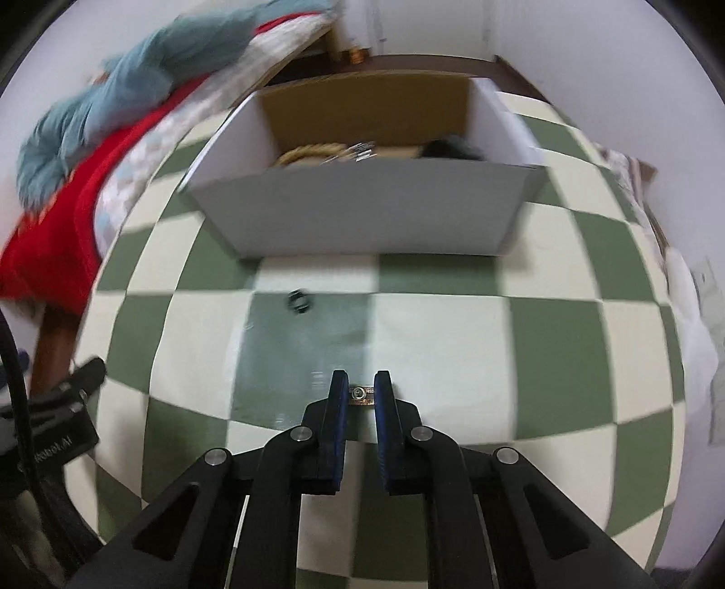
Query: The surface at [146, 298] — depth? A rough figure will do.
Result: 19 cm
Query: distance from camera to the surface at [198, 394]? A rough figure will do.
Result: 15 cm
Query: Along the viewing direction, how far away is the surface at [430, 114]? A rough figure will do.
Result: 18 cm
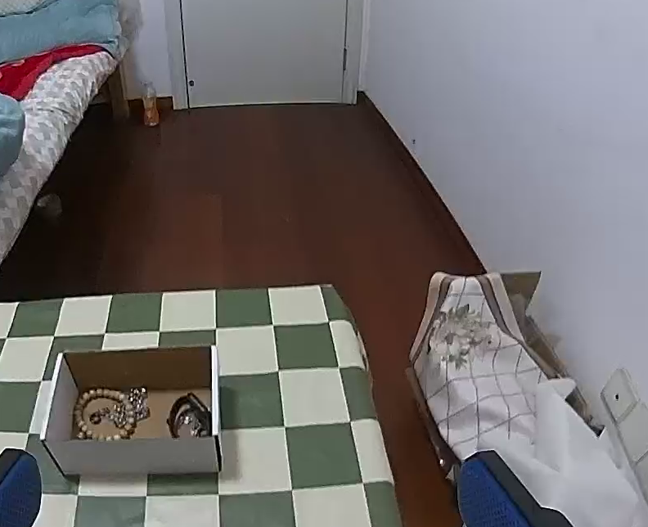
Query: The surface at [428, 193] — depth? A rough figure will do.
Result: 184 cm
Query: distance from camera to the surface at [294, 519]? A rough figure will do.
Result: 47 cm
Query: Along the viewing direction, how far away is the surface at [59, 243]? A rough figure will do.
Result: 154 cm
